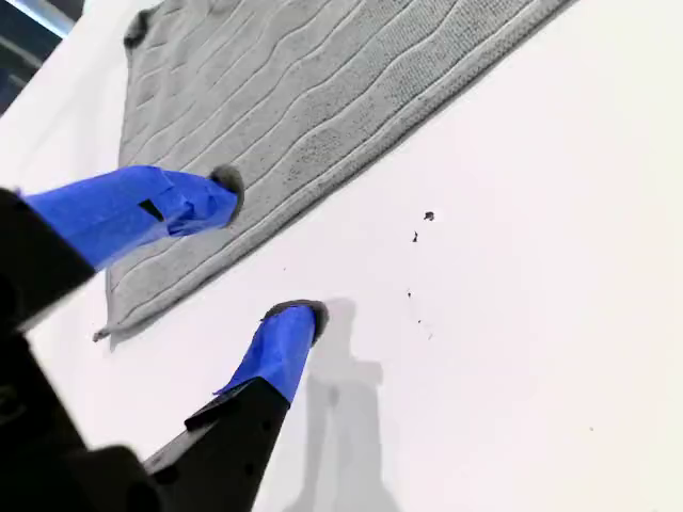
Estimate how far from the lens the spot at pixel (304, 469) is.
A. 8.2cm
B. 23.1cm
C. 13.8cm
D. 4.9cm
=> C. 13.8cm
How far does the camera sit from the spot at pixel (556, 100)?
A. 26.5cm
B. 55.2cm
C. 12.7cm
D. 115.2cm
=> C. 12.7cm
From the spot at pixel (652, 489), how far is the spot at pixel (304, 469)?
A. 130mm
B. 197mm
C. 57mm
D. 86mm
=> D. 86mm
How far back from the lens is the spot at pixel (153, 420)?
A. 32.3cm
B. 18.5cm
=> B. 18.5cm
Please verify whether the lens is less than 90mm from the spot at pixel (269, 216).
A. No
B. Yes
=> A. No
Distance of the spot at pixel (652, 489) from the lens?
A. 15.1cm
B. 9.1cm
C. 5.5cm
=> B. 9.1cm
